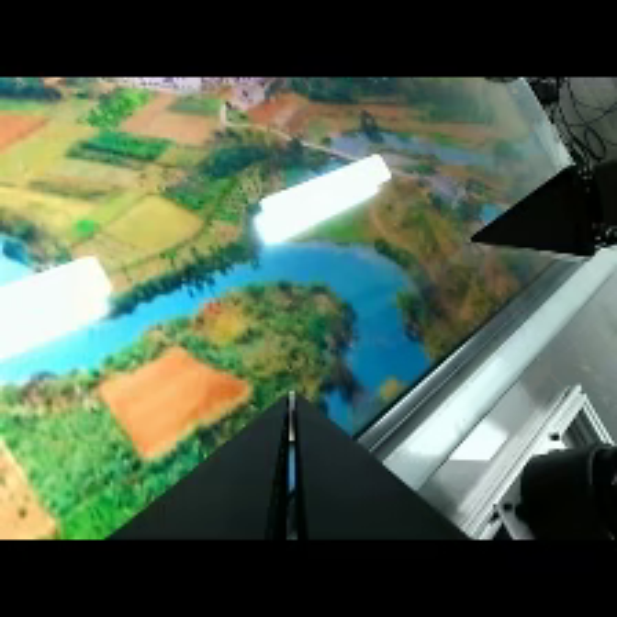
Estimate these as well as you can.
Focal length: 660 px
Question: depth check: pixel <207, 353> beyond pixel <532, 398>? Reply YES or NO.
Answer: NO

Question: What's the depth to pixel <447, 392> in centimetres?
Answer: 65.0

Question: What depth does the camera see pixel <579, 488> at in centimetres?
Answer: 58.3

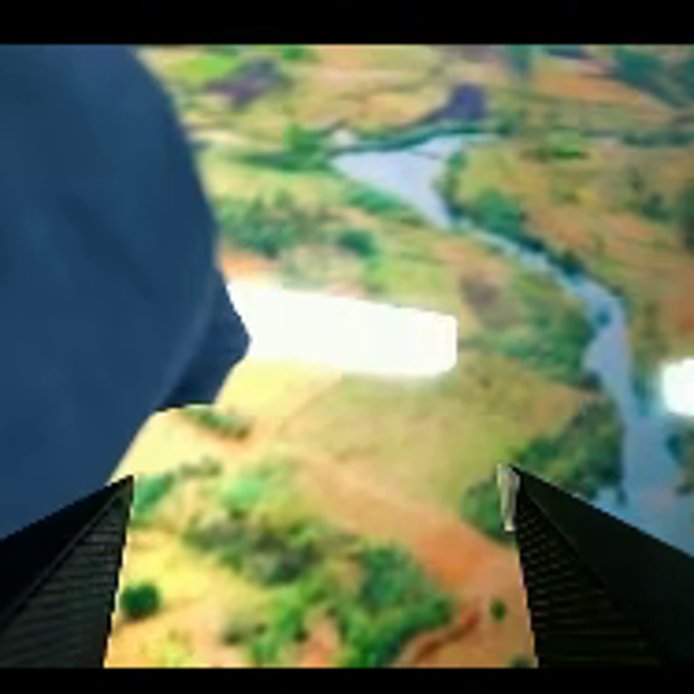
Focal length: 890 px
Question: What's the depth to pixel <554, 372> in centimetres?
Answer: 44.6

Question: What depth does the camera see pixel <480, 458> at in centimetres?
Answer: 41.7

